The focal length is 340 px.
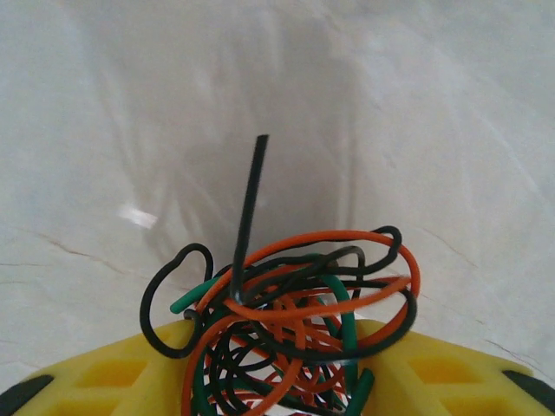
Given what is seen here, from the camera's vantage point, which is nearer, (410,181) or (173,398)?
(173,398)

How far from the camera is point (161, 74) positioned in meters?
0.09

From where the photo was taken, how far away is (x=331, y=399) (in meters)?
0.09

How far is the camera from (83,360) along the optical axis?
6.9 cm

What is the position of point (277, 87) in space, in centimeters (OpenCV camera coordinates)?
(0.1, -3.2, 8.8)

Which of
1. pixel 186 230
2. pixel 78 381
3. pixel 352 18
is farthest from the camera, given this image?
pixel 186 230

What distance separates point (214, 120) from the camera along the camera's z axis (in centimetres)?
9.1

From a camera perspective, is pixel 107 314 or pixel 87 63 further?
pixel 107 314

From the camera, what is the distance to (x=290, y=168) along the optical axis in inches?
3.80

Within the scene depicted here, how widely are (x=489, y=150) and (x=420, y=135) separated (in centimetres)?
2.1

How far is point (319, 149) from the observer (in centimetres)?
9.5

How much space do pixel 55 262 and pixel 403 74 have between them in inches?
4.58

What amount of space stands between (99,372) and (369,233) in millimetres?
71

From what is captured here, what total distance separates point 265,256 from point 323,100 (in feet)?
0.15

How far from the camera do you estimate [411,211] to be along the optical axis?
0.10 metres

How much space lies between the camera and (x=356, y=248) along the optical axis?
0.326 feet

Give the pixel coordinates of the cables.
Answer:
[295,321]

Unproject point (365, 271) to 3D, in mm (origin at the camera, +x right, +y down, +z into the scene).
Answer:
(25, 17, 91)
